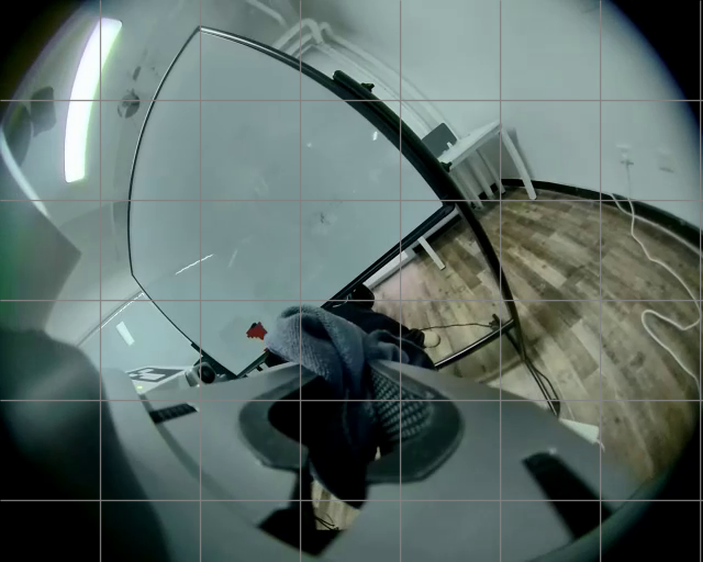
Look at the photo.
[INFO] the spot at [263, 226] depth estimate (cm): 27.8
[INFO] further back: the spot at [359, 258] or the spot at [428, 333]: spot at [428, 333]
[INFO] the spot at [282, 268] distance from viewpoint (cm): 31.4
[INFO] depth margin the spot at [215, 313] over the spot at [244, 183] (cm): 18.0
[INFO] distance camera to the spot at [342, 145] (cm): 20.5
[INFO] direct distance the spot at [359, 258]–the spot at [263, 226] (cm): 18.8
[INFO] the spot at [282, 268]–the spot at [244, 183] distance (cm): 17.5
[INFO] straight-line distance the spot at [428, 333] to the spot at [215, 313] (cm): 98.1
